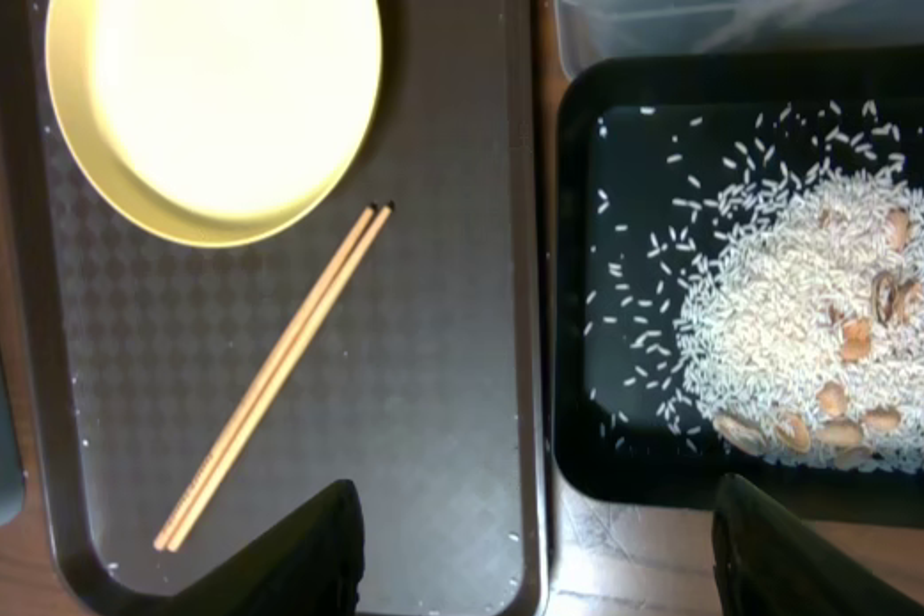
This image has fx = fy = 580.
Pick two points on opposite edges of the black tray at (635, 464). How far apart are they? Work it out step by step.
Actual size ≈ 19.3 cm
Opposite edges: (825, 54), (825, 517)
Size in pixels = 517 − 54 = 463 px
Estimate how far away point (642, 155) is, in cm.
26.8
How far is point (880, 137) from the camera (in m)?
0.25
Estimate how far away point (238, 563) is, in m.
0.07
